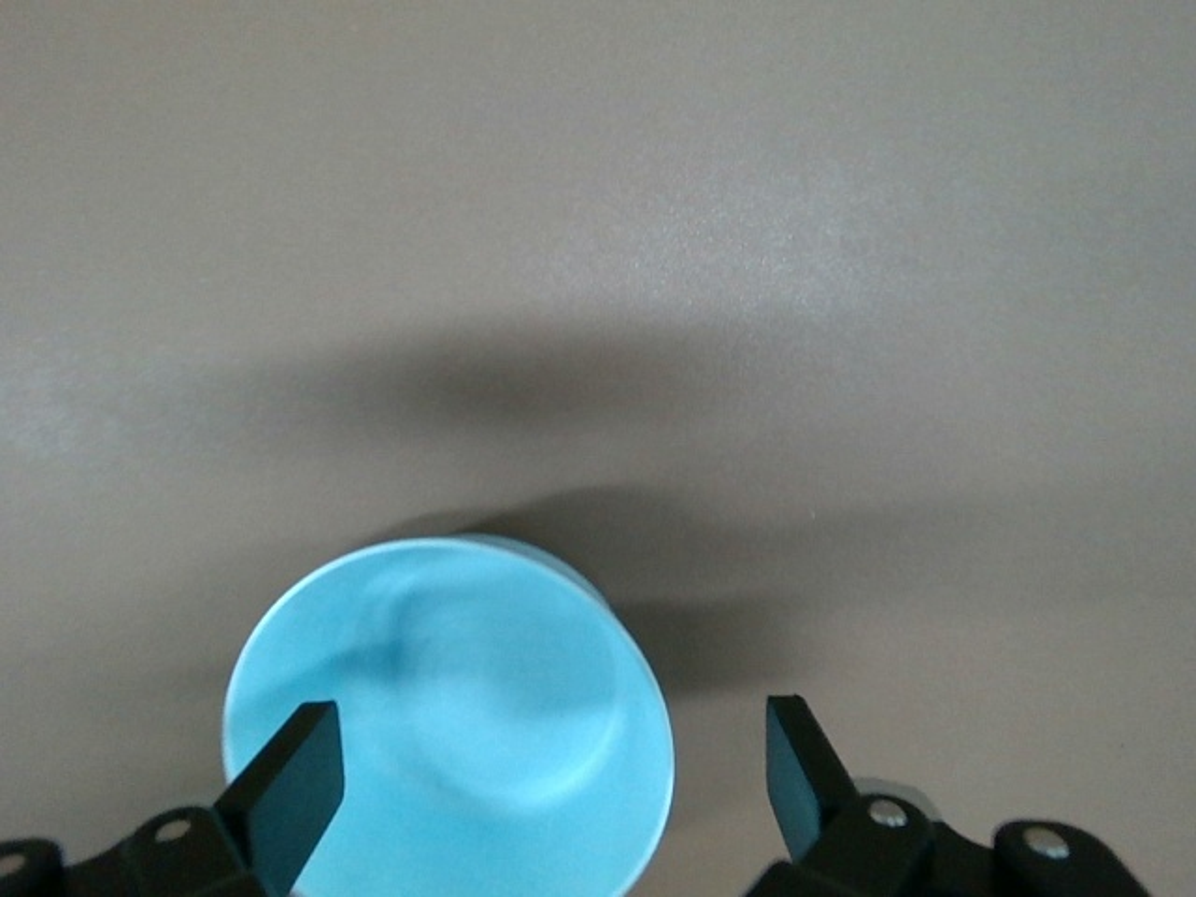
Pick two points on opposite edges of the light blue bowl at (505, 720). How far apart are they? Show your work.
Actual size ≈ 12.1 cm
Edge pixels: (225, 716), (666, 716)
Apparent size = 666 - 225 = 441 px
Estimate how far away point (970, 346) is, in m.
0.211
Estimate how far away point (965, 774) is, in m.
0.233
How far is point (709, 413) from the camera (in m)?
0.218
